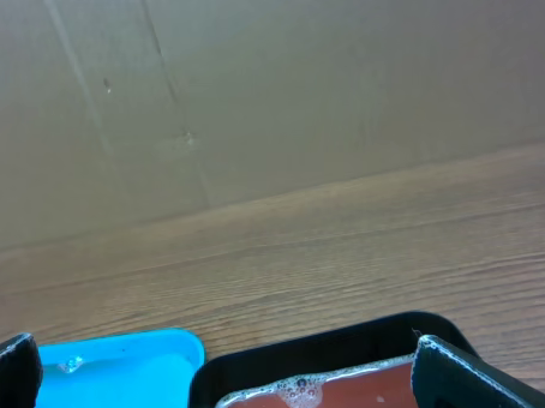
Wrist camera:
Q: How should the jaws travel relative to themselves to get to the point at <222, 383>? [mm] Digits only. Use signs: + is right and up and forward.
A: [-2, -167, 142]
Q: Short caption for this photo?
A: Two trays on a wood-grain surface
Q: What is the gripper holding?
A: Nothing that can be seen
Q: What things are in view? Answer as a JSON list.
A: ["blue tray", "black tray with reddish-brown inside", "wood-grain surface", "plain grey-brown surface", "dark gripper fingers"]
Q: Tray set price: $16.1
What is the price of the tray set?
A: $16.1
